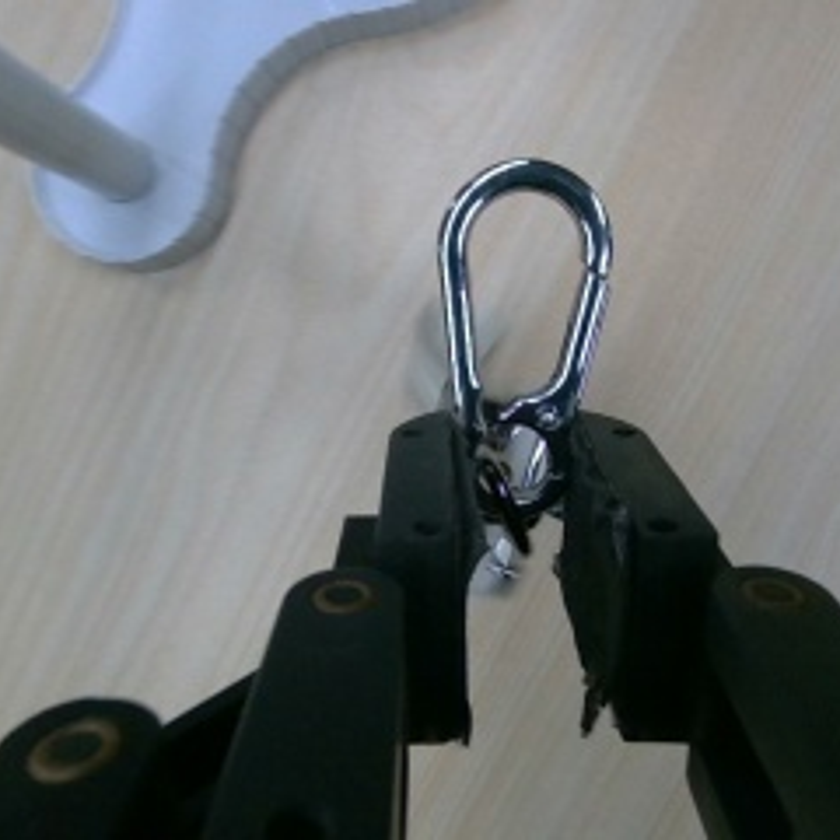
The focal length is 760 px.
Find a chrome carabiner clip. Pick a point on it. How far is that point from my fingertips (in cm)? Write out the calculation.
Where the fingertips would meet: pixel (516, 470), depth ≈ 11.4 cm
Chrome carabiner clip: pixel (540, 411), depth ≈ 11.6 cm
Ahead = object depth − fingertip depth = 11.6 − 11.4 = 0.2 cm
Right of the fingertips ≈ 0.4 cm
Down from the fingertips ≈ -0.9 cm
Distance = √(ahead² + right² + down²) = √(0.2² + 0.4² + (-0.9)²) = 1.0 cm
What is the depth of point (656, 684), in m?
0.08
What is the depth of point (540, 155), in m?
0.24
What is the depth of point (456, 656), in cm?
7.9
